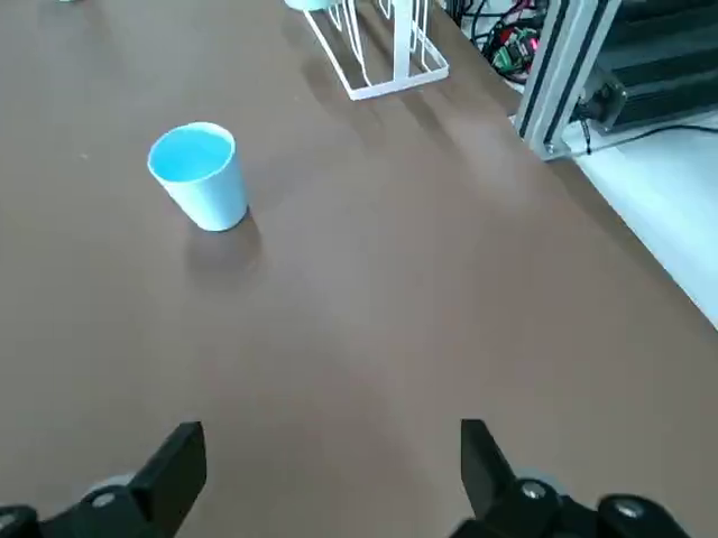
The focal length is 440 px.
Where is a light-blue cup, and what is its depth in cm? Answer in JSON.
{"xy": [193, 161], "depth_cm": 43.0}
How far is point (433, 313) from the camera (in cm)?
38.5
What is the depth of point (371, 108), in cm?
53.2
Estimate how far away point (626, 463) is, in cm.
31.5
